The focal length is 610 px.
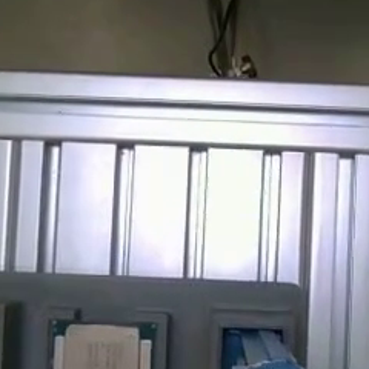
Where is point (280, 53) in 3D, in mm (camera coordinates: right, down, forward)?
(188, -253, 1182)

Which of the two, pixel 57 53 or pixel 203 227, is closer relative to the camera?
pixel 203 227

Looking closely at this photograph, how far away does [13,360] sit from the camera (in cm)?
30.6

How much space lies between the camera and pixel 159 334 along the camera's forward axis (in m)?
0.30

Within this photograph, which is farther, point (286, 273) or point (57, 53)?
point (57, 53)

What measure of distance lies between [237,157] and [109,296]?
9.9 cm

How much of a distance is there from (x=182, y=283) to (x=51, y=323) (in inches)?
2.71

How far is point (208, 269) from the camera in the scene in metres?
0.32

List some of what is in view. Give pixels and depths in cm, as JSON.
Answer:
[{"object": "small square silver chip", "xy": [107, 368], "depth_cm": 29.5}]

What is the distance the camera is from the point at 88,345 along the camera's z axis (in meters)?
0.30

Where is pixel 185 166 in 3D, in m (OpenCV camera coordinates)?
(0.001, -0.009, 0.328)

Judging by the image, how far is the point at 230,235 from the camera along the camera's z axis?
1.053ft

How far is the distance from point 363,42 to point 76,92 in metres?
0.96

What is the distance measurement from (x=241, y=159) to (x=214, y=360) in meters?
0.11

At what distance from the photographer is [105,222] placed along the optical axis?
1.075 feet

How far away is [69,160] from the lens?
33.4 cm

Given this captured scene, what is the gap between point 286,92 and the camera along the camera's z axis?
0.33 meters

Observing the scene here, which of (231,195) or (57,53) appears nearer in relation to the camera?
(231,195)
